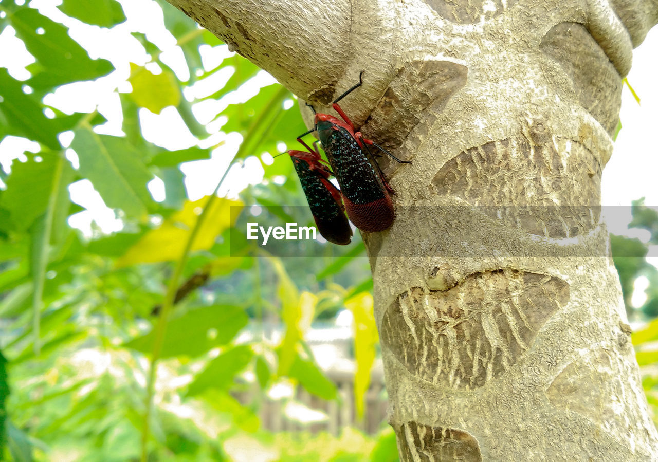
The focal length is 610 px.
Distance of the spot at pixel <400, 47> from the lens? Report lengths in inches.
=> 5.9
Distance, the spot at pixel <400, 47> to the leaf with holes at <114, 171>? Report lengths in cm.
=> 12.9
